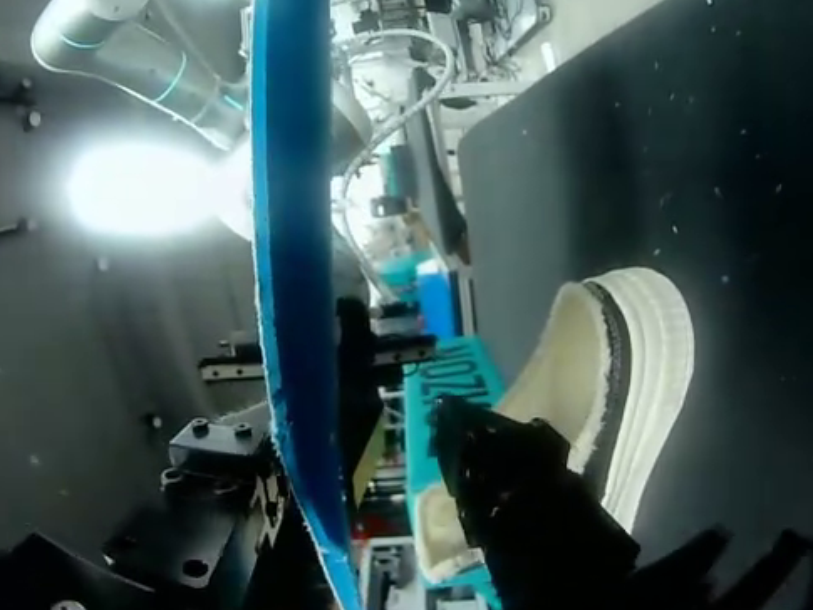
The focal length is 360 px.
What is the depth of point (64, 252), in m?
1.882
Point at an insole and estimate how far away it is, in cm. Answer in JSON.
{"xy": [280, 247], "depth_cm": 5.9}
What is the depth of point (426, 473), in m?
0.366
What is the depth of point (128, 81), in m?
0.374
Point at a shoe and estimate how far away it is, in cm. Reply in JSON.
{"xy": [607, 362], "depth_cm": 11.6}
